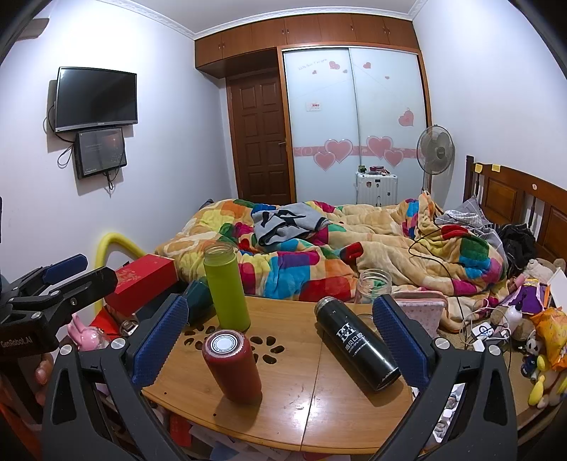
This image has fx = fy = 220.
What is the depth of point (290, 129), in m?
2.109
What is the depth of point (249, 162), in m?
2.978
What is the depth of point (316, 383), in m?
0.293
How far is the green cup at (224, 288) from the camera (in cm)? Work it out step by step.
Actual span ~ 6.0 cm
Opposite edges: (210, 292), (242, 285)
Span in the image = sqrt((242 - 210)**2 + (292 - 285)**2) = 33 px
Depth = focal length * actual span / span in the image = 220 * 6.0 / 33 = 40.0 cm
